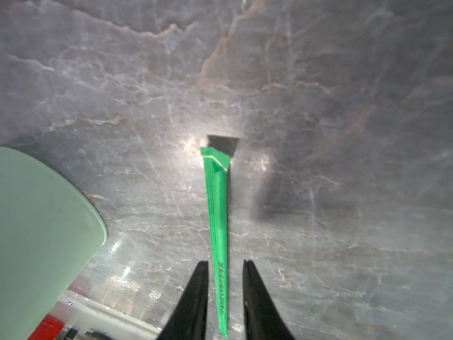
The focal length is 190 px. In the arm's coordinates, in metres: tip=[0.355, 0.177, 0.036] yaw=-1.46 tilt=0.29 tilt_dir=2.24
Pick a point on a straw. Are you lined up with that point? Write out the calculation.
Straw: pixel (216, 206)
Spot straight below the gripper: (234, 233)
Offset right in the picture ≈ -0.010 m
Offset up in the picture ≈ 0.022 m
Picture right, in the arm's axes = (cos(yaw), sin(yaw)) = (cos(-1.46), sin(-1.46)) = (0.111, -0.994)
Picture up, in the arm's axes = (-sin(yaw), cos(yaw)) = (0.994, 0.111)
Move = offset right × picture right + offset up × picture up = -0.010 × (0.111, -0.994) + 0.022 × (0.994, 0.111) = (0.021, 0.012) m
New position = tip + move = (0.355, 0.177) + (0.021, 0.012) = (0.376, 0.189) m
Distance to move = √(0.021² + 0.012²) = 0.024 m
Lined up (within 0.02 m)? 0.024 ≥ 0.02, so no
